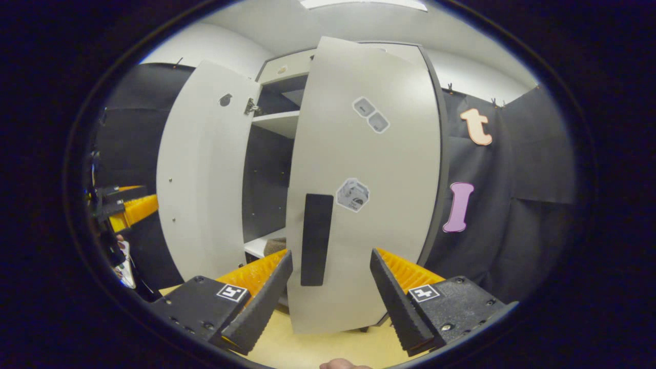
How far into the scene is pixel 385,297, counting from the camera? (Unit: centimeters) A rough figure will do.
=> 9 centimeters
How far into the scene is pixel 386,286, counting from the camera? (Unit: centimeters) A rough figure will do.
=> 9 centimeters
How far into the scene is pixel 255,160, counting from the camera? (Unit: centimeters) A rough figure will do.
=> 48 centimeters
